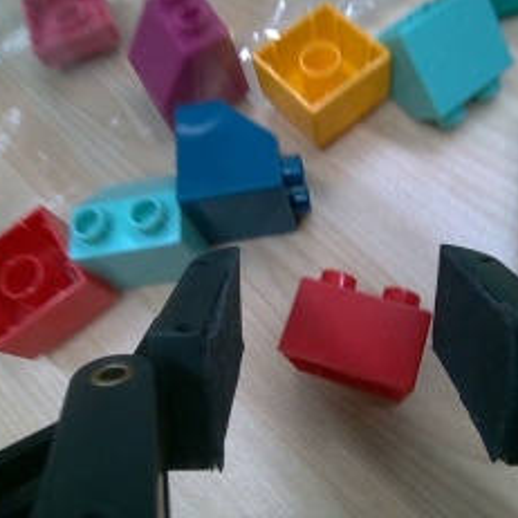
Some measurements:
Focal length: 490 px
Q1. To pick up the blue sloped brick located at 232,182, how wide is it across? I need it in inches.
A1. around 1.3 inches

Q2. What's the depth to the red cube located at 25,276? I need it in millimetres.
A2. around 143 millimetres

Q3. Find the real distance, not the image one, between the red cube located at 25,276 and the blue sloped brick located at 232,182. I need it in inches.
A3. around 2.7 inches

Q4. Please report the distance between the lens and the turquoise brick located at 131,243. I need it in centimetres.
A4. around 13.1 centimetres

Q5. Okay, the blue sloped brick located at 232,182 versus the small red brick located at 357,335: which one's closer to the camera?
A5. the small red brick

